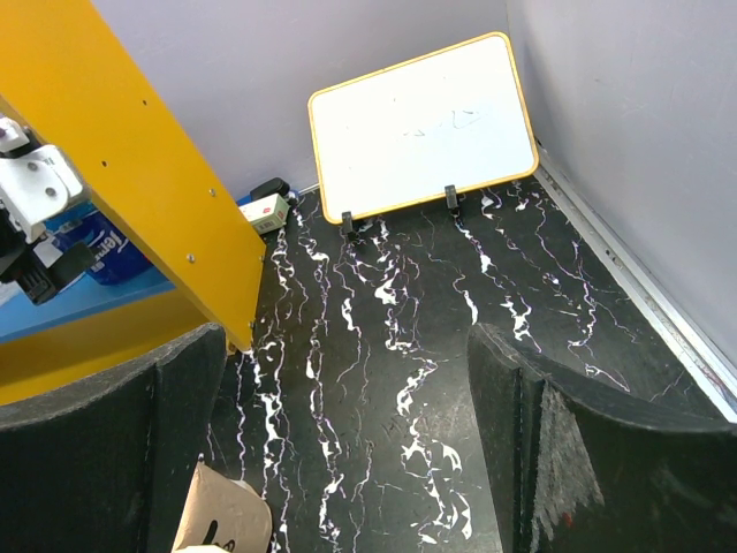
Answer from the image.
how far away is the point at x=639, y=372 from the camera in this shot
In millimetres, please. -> Close to 395 millimetres.
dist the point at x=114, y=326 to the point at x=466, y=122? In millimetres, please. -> The distance is about 604 millimetres.
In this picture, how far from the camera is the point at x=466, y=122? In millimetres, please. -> 609 millimetres.
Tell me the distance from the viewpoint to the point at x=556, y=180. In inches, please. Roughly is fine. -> It's about 23 inches away.
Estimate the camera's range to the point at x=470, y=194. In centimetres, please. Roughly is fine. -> I'd estimate 63 centimetres.
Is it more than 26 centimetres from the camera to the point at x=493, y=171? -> yes
